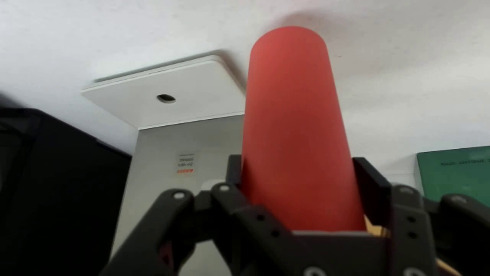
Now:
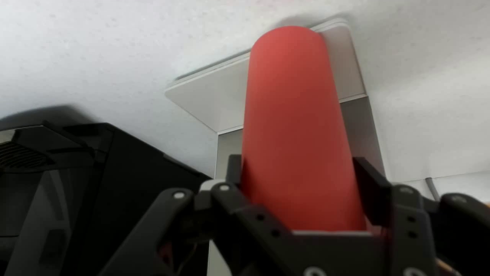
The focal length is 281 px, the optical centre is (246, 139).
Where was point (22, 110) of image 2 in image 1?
out of view
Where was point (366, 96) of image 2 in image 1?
hidden
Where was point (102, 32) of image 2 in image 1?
[20, 37]
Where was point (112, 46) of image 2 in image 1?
[31, 48]
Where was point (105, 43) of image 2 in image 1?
[24, 46]
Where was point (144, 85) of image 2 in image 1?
[66, 81]
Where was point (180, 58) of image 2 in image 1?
[96, 65]
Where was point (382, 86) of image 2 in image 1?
hidden
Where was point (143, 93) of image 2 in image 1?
[67, 88]
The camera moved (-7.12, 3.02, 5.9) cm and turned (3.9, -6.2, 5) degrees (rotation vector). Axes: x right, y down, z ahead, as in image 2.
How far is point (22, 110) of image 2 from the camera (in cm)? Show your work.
Same point in image 1: out of view, so can't triangulate
Depth by eye: about 35.3 cm
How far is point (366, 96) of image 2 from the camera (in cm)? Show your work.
Same point in image 1: hidden, so can't triangulate
Depth by eye: about 27.3 cm
